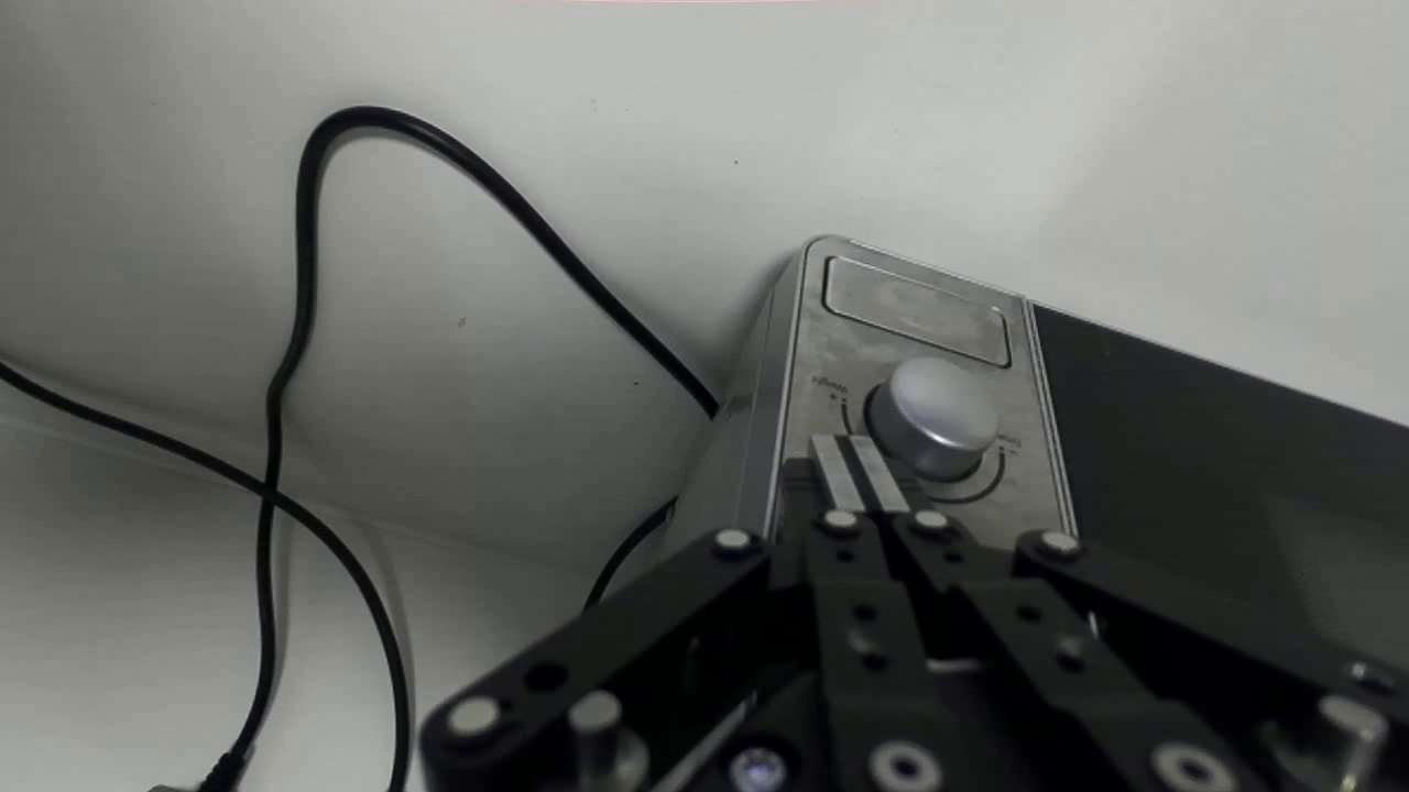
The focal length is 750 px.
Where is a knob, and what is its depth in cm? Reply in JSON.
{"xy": [941, 410], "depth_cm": 18.8}
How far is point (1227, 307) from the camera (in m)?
0.258
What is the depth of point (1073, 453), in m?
0.209
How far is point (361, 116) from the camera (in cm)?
25.7
